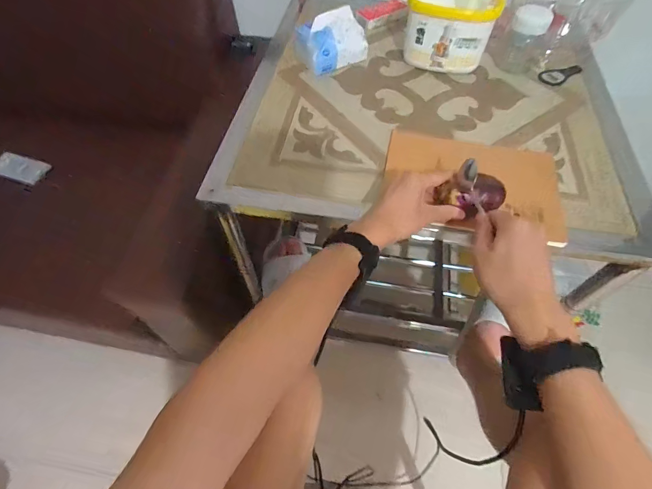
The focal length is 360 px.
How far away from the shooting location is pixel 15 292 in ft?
3.37

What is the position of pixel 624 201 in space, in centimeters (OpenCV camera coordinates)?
(42.7, -6.2, 51.6)

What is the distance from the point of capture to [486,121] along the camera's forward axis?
624mm

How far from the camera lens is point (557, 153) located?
0.59 m

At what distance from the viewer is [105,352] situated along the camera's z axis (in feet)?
4.41

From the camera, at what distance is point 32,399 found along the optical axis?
46.60 inches

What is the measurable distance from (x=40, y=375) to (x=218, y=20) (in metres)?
1.22

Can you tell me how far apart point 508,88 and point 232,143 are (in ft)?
1.70

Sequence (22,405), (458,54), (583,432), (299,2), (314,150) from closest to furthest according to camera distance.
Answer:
(583,432) < (314,150) < (458,54) < (299,2) < (22,405)

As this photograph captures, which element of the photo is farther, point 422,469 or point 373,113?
point 422,469

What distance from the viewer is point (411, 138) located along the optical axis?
60.0 centimetres

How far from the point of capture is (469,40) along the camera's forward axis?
2.084 feet

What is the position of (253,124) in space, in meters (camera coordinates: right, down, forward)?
(-0.125, -0.206, 0.622)

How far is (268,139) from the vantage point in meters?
0.60

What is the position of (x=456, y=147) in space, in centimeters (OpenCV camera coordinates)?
(21.0, -15.8, 58.5)

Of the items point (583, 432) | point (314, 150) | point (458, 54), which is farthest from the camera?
point (458, 54)

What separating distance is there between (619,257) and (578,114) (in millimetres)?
276

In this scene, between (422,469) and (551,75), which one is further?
(422,469)

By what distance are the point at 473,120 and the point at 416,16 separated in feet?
0.69

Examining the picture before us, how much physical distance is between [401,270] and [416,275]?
6.4 centimetres

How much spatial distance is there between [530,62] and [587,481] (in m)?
0.72

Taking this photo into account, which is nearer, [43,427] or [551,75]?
[551,75]

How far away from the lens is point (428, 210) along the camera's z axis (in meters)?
0.46
